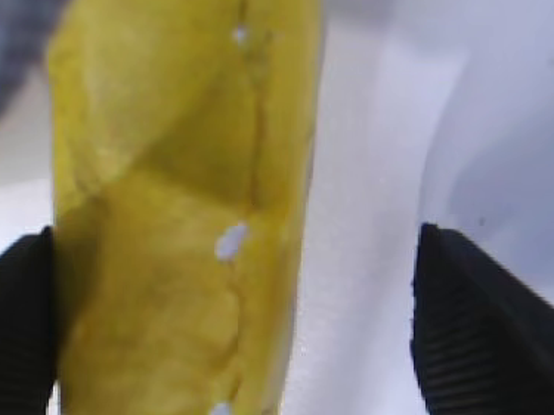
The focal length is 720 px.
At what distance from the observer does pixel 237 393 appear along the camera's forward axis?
0.107 metres

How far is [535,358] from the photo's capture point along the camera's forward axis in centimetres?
8.5

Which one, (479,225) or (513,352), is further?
(479,225)

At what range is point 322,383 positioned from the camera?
14.9 centimetres

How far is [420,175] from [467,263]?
25mm

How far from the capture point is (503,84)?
11.9 cm

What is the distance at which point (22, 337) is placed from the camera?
10.2cm

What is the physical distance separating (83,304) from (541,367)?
2.37 inches

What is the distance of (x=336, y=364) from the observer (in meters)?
0.146

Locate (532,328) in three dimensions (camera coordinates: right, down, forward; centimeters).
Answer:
(3.0, 1.4, 9.1)

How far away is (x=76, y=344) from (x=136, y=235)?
0.021 metres

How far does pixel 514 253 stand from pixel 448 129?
0.085 ft

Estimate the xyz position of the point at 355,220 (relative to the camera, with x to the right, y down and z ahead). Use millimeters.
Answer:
(14, 2, 132)

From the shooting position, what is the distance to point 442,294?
0.359ft

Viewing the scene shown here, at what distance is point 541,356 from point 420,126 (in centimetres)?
4.9

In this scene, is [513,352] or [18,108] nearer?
[513,352]

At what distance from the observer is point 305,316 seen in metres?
0.142

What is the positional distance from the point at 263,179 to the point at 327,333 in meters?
0.055

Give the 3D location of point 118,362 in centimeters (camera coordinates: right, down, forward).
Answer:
(-2.3, 2.2, 10.5)

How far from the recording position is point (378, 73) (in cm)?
12.0
